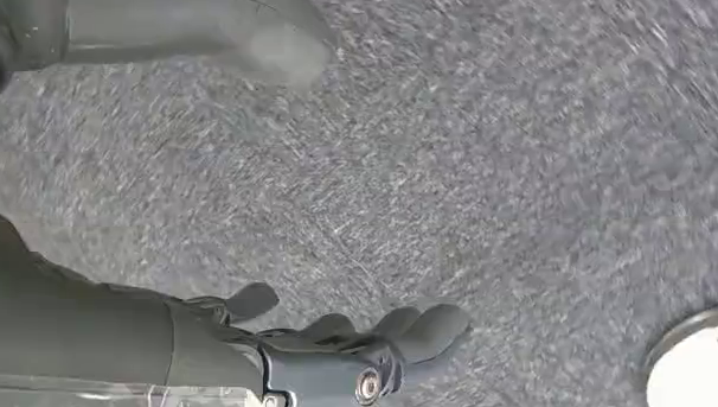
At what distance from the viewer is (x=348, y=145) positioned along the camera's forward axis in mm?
834

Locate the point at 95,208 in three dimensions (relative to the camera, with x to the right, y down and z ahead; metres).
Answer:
(-0.565, 0.010, 1.067)

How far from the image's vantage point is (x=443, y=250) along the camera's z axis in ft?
2.902

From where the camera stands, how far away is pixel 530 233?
32.15 inches

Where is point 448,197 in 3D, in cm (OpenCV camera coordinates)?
(14.1, -1.0, 82.7)

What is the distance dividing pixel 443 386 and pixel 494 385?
10.2 centimetres

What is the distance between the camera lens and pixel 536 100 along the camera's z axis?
0.708 meters

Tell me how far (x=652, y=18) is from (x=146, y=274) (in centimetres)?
104.8

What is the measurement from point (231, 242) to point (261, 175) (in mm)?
184

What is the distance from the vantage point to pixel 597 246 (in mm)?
793

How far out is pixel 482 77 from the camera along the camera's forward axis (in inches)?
28.12

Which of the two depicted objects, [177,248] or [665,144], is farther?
[177,248]

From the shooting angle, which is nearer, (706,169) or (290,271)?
(706,169)

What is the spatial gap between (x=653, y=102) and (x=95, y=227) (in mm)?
1064

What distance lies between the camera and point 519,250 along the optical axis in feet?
2.755

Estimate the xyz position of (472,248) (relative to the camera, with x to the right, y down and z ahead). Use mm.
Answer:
(186, 74, 863)

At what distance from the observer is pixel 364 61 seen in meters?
0.754

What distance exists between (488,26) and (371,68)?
17.5cm

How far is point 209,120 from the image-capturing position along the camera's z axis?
0.882 metres

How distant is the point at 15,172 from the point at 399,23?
900 millimetres

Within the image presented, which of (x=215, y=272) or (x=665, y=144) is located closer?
(x=665, y=144)
